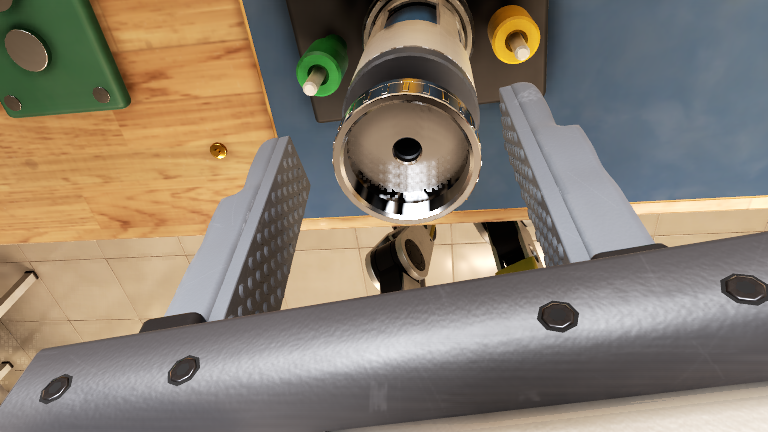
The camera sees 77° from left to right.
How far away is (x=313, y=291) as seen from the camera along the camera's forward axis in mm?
1710

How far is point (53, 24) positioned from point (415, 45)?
1.025 feet

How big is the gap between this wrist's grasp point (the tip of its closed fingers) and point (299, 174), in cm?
3.3

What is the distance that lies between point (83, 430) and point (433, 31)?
20.4cm

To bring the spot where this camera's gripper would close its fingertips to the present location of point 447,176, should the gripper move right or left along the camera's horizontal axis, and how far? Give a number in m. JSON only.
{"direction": "right", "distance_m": 0.021}

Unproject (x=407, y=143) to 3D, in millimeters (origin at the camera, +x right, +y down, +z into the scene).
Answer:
(10, -30, 201)

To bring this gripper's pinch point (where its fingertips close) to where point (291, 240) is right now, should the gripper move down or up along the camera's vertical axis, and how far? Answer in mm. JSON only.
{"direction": "down", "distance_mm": 31}

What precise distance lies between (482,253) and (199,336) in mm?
1523

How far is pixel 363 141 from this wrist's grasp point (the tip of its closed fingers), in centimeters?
3.5

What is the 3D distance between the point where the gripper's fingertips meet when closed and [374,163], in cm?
3.9

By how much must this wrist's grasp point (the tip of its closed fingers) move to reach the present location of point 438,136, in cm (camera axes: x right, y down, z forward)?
(1.6, -0.6, 2.9)

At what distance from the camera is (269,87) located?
0.377 metres

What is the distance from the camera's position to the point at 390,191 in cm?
19.5

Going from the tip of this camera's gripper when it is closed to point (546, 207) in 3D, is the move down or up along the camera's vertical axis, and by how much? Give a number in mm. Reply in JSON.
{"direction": "down", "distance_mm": 22}

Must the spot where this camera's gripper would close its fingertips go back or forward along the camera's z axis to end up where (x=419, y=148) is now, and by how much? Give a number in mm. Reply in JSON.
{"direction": "forward", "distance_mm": 41}

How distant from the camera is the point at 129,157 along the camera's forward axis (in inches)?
17.25

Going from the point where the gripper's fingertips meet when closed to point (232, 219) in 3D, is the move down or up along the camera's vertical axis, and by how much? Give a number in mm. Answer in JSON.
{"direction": "down", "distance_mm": 25}

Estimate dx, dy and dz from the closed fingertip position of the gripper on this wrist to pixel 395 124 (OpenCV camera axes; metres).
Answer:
(0.000, -0.010, 0.028)

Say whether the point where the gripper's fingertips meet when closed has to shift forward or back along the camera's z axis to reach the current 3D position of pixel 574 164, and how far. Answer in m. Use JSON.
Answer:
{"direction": "back", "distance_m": 0.049}

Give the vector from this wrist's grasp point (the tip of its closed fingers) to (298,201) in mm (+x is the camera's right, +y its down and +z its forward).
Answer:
(-30, 19, -6)
